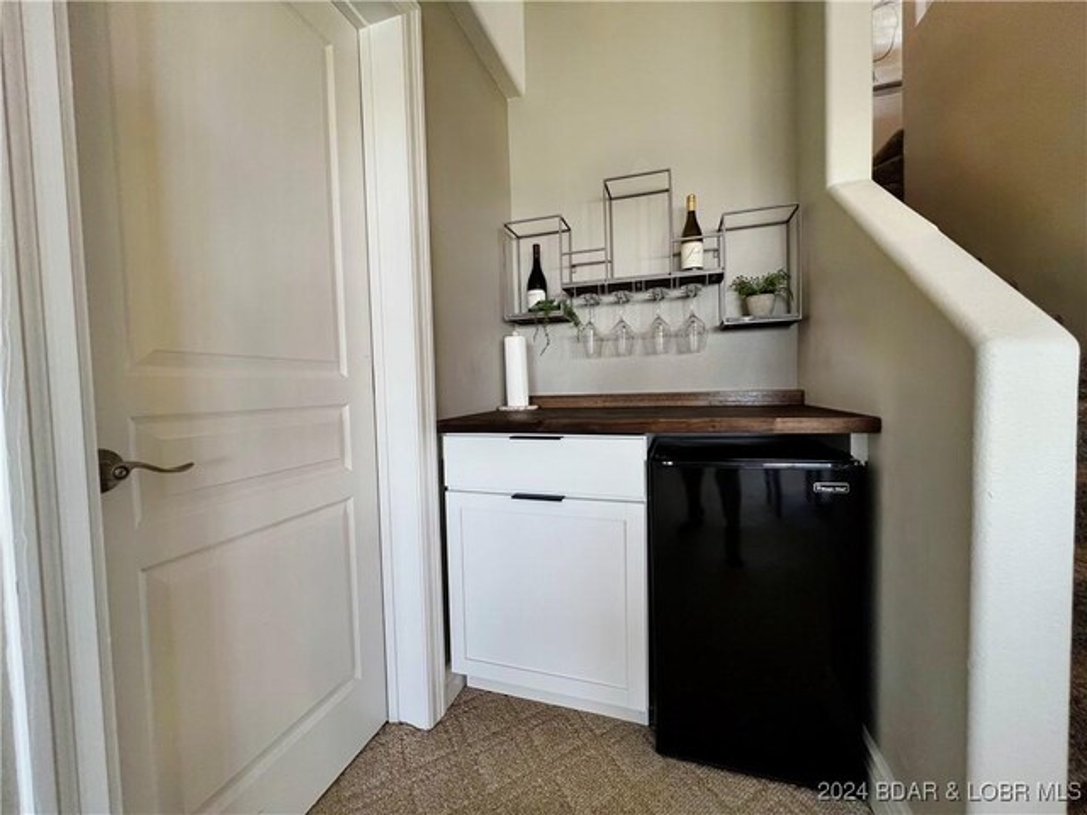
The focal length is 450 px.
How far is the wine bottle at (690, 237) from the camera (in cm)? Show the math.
Edges: (691, 194), (691, 270)
Real span ~ 29.9 cm
Span in the image = 270 - 194 = 76 px
Distance = focal length * real span / span in the image = 450 * 29.9 / 76 = 177.0 cm
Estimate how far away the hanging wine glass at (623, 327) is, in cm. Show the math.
Edges: (618, 291), (625, 356)
Real span ~ 27.8 cm
Span in the image = sqrt((625 - 618)**2 + (356 - 291)**2) = 65 px
Distance = focal length * real span / span in the image = 450 * 27.8 / 65 = 192.5 cm
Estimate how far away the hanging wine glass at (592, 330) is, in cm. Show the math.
Edges: (588, 294), (592, 357)
Real span ~ 27.3 cm
Span in the image = sqrt((592 - 588)**2 + (357 - 294)**2) = 63 px
Distance = focal length * real span / span in the image = 450 * 27.3 / 63 = 195.0 cm
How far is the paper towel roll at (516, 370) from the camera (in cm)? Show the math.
Edges: (514, 332), (517, 409)
Real span ~ 30.5 cm
Span in the image = sqrt((517 - 514)**2 + (409 - 332)**2) = 77 px
Distance = focal length * real span / span in the image = 450 * 30.5 / 77 = 178.2 cm
